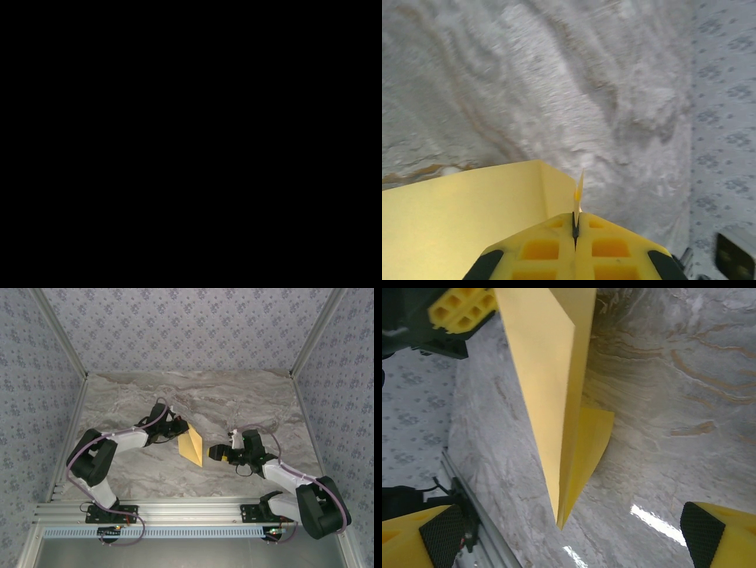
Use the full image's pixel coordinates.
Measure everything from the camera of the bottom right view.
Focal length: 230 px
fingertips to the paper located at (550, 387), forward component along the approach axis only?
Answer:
That'd be 6.3 cm.
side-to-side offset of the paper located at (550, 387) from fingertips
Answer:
1.2 cm left, approximately.
